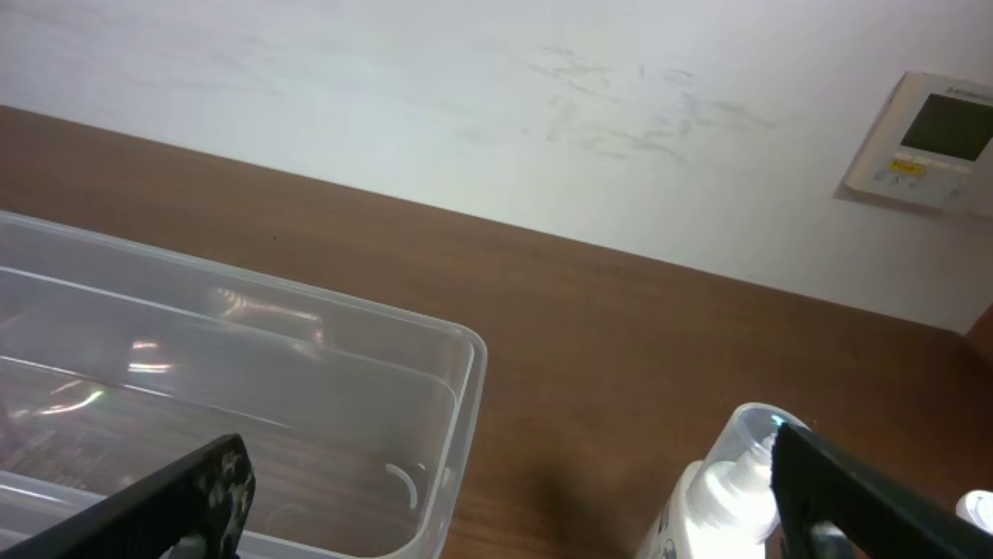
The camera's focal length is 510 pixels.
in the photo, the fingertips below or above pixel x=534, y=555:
above
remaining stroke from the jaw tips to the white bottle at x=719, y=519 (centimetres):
5.3
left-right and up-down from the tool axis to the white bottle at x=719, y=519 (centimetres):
right: 8.0, down: 7.9
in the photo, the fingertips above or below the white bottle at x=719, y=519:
above
